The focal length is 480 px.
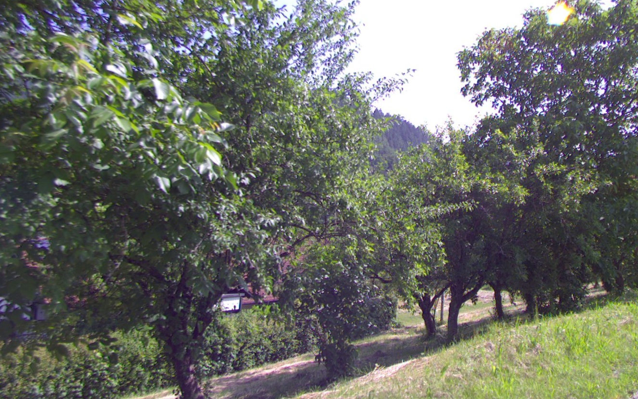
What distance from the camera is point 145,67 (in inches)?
143

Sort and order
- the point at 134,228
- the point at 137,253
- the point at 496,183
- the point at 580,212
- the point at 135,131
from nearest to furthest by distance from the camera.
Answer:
the point at 135,131 < the point at 137,253 < the point at 134,228 < the point at 496,183 < the point at 580,212

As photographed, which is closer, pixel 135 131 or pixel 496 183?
pixel 135 131

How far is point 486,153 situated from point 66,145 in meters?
7.99

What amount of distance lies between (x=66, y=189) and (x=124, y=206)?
2.40ft

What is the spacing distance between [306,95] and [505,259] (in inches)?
289

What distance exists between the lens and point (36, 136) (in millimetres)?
3111

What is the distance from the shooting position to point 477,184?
28.8 ft

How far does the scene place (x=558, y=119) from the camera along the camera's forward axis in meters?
10.1

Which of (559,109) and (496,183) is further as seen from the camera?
(559,109)

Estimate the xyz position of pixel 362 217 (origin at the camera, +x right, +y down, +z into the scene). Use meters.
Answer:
(0.59, 0.23, 6.35)

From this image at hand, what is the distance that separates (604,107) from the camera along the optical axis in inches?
508

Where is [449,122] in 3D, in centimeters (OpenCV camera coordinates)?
(288, -162, 1032)

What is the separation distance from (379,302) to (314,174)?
92.6 ft

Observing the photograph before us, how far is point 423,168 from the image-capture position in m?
9.26

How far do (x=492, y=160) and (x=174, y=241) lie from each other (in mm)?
7019

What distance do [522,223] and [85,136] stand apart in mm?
9479

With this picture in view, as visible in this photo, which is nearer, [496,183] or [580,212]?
[496,183]

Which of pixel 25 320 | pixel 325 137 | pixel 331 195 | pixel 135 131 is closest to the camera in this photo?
pixel 135 131

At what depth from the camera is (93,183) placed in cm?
413

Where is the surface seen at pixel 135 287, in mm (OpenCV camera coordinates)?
(-2282, 1062, 6142)

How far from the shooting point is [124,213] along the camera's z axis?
4611 mm

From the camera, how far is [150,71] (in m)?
3.49
